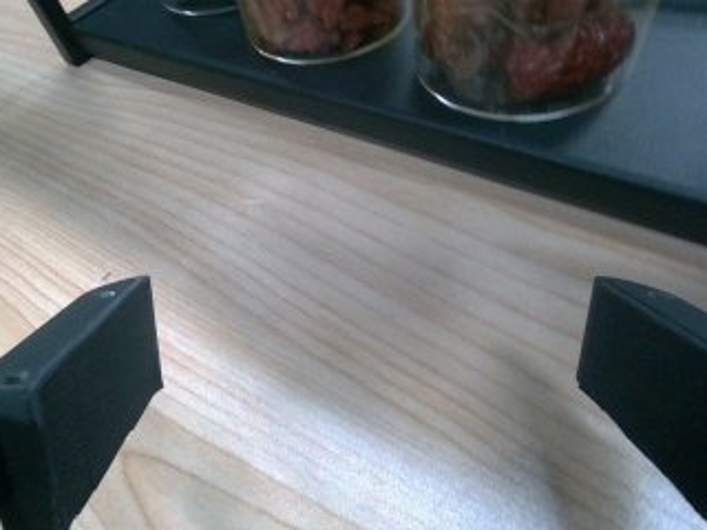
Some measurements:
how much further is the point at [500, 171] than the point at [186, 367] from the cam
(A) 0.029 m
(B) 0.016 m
A

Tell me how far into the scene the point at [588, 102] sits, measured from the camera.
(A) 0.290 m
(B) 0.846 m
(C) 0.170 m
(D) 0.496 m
C

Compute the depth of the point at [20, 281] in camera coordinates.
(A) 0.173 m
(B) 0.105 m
A

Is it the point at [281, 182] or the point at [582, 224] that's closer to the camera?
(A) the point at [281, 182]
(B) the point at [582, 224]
B

